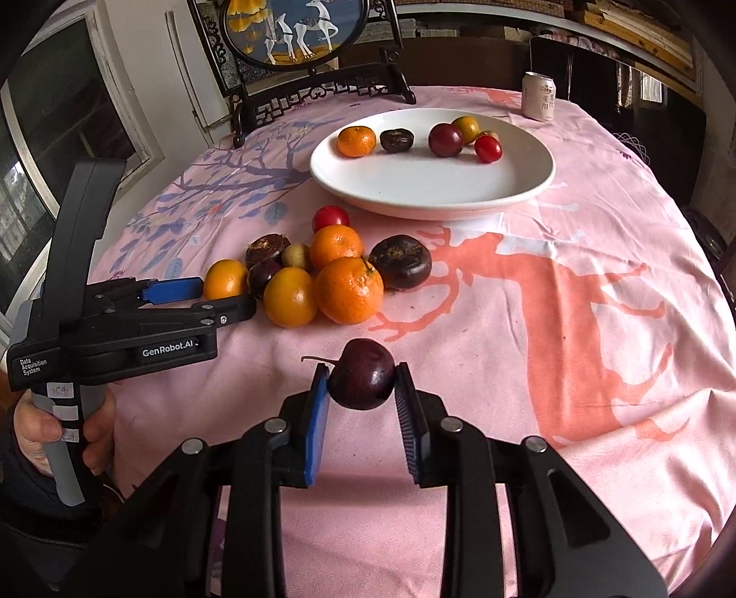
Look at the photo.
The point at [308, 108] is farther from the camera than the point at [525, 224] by 13.2 inches.
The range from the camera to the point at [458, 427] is 2.9 inches.
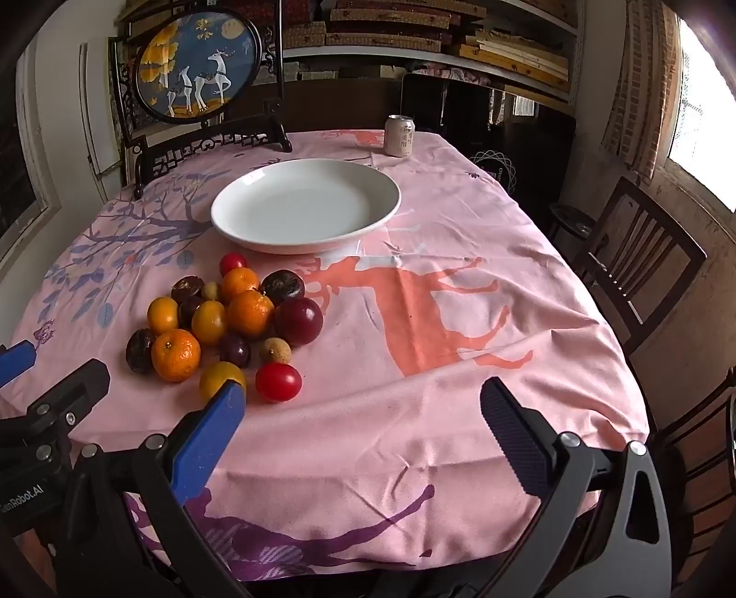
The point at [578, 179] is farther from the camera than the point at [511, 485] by 39.5 inches.
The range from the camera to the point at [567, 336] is 8.7 inches.
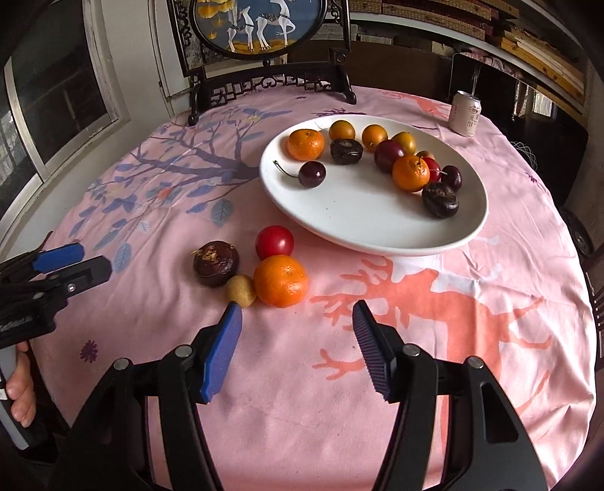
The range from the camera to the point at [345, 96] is 19.0 inches.
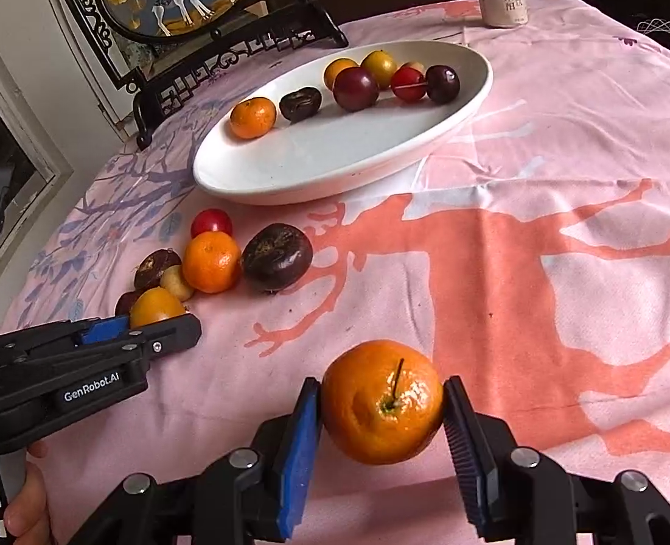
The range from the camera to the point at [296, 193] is 8.3 inches.
